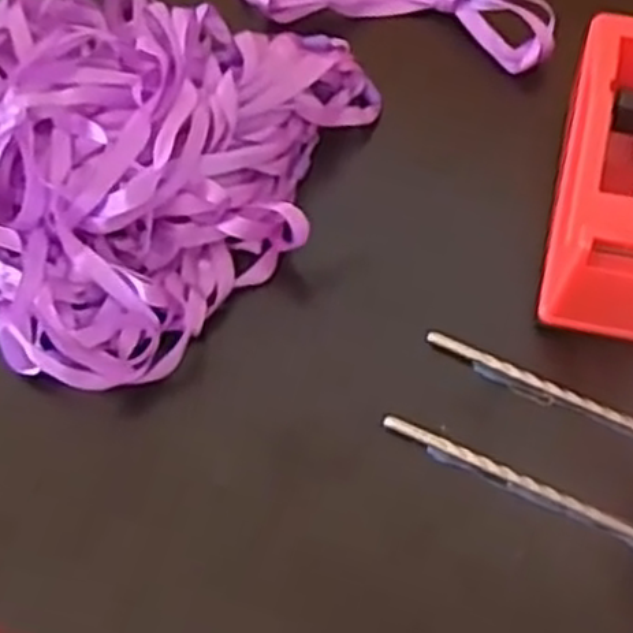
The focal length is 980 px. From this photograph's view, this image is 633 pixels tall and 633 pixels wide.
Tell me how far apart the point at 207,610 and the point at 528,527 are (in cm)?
14.2

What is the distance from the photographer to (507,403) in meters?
0.456

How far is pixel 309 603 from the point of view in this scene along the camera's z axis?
0.423m

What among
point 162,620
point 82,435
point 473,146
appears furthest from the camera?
point 473,146

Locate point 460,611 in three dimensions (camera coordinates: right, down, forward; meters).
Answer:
(0.061, 0.126, 0.415)

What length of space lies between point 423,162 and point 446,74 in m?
0.063

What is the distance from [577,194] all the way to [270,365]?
0.168 meters

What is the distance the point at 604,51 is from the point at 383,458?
0.225 metres

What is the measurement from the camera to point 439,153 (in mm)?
535

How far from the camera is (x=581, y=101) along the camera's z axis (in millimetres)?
471

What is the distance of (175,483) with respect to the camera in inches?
17.63

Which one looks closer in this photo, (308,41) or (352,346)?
(352,346)

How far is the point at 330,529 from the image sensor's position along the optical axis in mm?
435

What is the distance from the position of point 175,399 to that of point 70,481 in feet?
0.202

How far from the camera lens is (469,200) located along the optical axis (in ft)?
1.687

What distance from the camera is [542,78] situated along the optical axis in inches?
21.75

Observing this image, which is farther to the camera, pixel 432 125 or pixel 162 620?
pixel 432 125

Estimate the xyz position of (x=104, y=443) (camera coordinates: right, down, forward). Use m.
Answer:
(-0.097, 0.059, 0.460)

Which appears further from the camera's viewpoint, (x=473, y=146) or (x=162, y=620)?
(x=473, y=146)

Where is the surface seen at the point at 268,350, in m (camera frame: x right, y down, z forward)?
(-0.023, 0.017, 0.485)

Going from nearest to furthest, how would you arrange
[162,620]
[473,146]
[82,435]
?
[162,620], [82,435], [473,146]

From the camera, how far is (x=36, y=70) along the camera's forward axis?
0.517m

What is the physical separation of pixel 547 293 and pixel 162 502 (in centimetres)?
20.4
